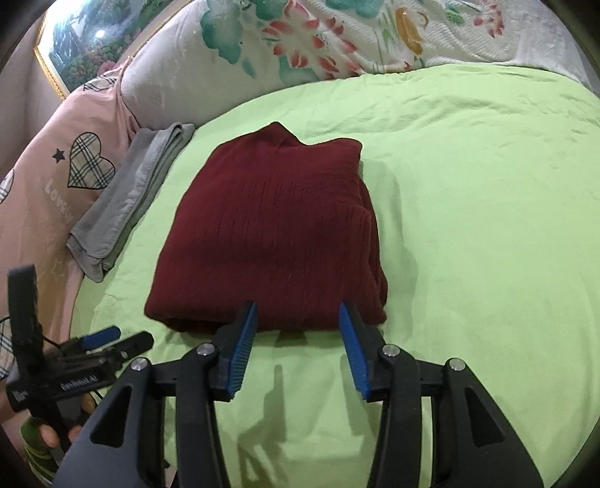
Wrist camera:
Q1. Tell me how far into the scene the lime-green bedsheet at 468,225 sits, measured from the camera. No need to be exact.
A1. ~162 mm.

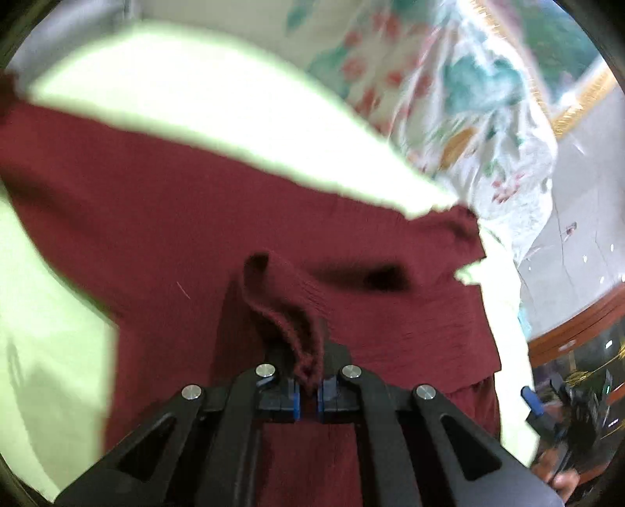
Q2. Tell me how far into the scene pixel 259,83 sits, measured from the camera. No need to be exact.
A2. ~233 mm.

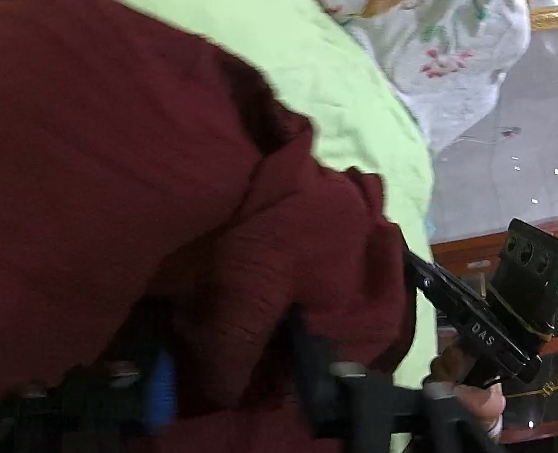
Q3. Tell me how far into the scene pixel 25,320 sits, measured from the camera. No need to be exact.
A3. ~70 mm.

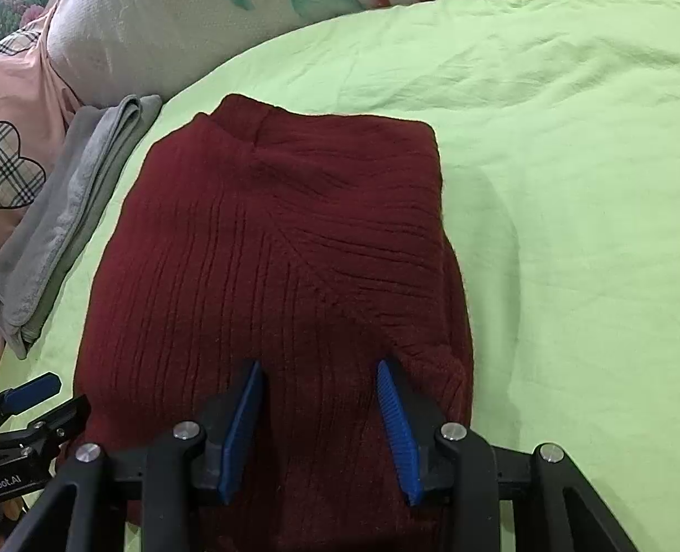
Q4. Tell me how far into the scene pixel 290,66 sits, measured from the camera. No need to be exact.
A4. ~334 mm.

